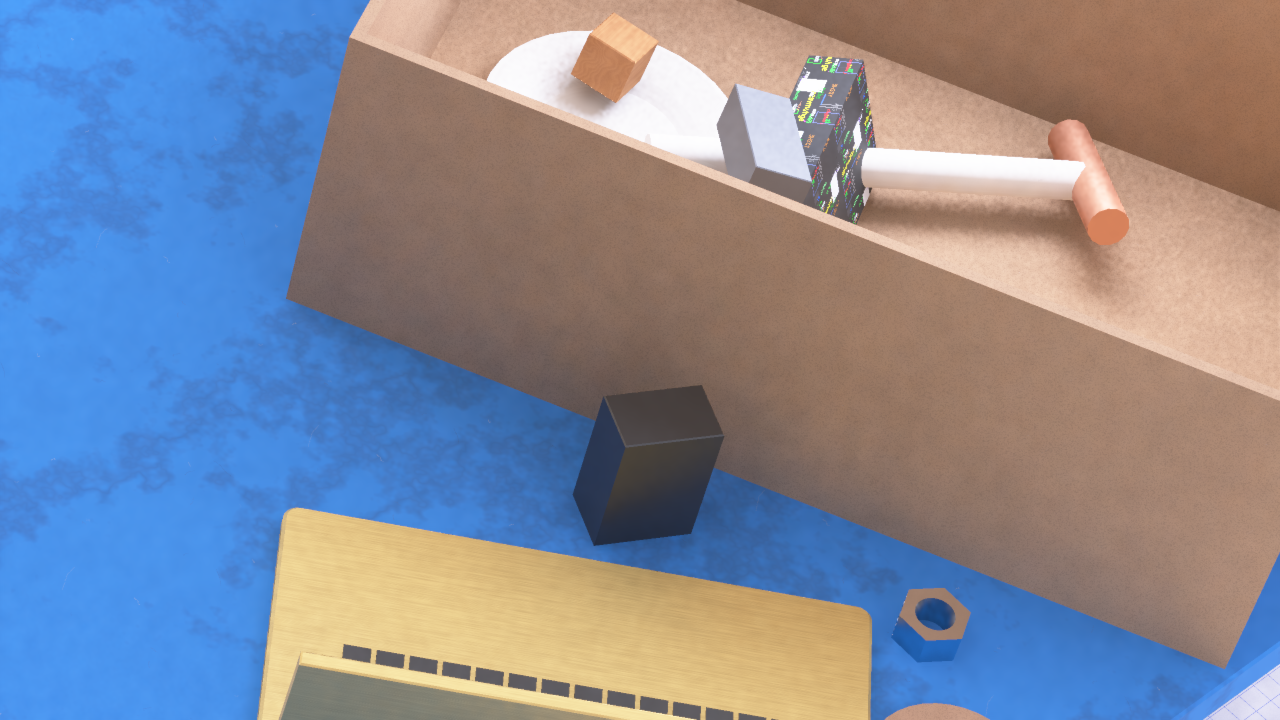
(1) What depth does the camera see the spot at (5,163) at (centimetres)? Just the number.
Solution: 315
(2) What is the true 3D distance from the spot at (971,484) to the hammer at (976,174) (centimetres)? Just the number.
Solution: 29
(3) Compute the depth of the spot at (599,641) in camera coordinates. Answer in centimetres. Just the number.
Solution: 298
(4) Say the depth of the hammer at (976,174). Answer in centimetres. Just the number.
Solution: 326
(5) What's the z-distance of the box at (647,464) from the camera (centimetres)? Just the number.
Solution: 300
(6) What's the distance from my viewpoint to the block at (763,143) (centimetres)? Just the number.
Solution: 312
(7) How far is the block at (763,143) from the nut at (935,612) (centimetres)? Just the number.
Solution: 30
